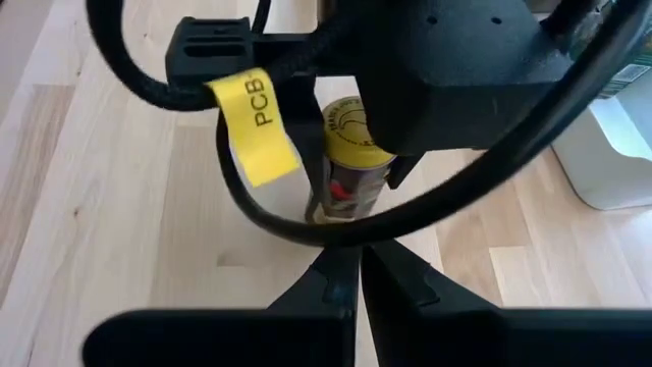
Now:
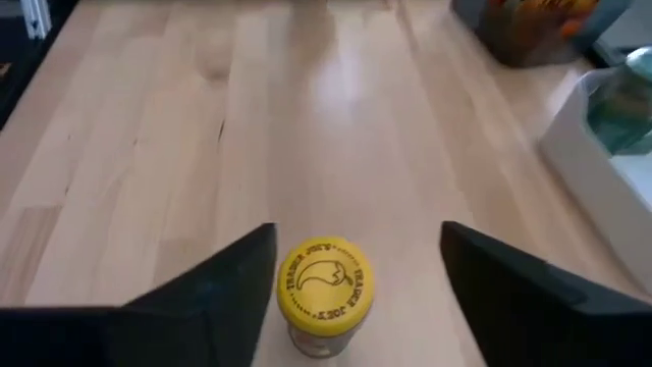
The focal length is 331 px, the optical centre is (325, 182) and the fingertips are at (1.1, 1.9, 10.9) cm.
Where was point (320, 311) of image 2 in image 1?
[364, 140]
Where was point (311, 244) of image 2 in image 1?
[345, 99]
